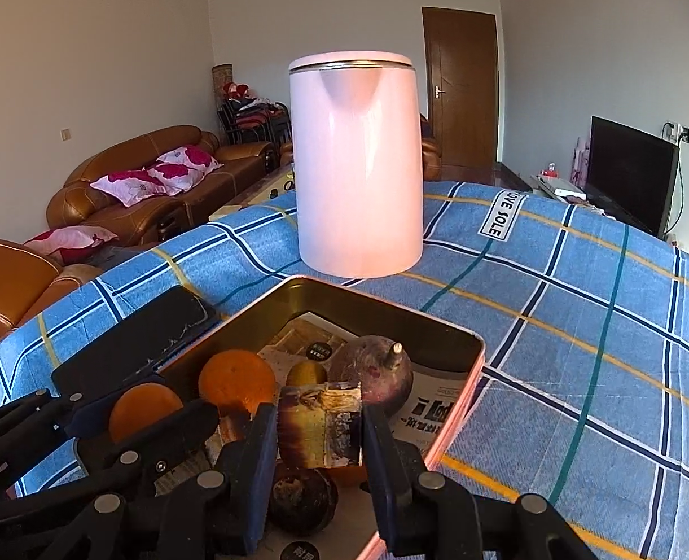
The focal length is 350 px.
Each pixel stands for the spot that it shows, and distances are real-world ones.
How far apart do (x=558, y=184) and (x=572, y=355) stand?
81.61 inches

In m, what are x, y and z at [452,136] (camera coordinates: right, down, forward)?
(1.340, -1.786, 3.873)

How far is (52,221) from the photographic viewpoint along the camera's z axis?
5.512 ft

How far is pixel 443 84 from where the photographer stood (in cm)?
357.0

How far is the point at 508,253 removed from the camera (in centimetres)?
35.4

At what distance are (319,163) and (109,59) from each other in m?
3.175

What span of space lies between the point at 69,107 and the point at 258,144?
1.891m

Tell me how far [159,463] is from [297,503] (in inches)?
2.51

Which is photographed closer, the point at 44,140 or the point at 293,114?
the point at 293,114

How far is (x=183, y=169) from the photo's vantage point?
7.650 ft

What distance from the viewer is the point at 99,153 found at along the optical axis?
77.76 inches

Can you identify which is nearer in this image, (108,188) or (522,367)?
(522,367)

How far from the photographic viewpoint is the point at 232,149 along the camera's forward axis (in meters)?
3.130

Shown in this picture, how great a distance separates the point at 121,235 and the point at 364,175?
1.774m

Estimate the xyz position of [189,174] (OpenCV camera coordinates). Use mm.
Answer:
(-1127, -818, 2318)

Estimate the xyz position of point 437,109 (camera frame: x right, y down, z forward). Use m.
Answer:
(1.141, -2.073, 3.736)

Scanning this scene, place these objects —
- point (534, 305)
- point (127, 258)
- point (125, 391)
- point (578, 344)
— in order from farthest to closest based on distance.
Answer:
point (127, 258) → point (534, 305) → point (578, 344) → point (125, 391)

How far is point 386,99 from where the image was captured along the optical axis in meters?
0.264

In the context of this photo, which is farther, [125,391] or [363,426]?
[125,391]

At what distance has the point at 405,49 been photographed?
3.386m

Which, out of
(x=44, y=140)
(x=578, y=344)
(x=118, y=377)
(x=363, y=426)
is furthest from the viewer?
(x=44, y=140)

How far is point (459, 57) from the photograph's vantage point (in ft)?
11.012

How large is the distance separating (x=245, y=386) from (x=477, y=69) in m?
4.474
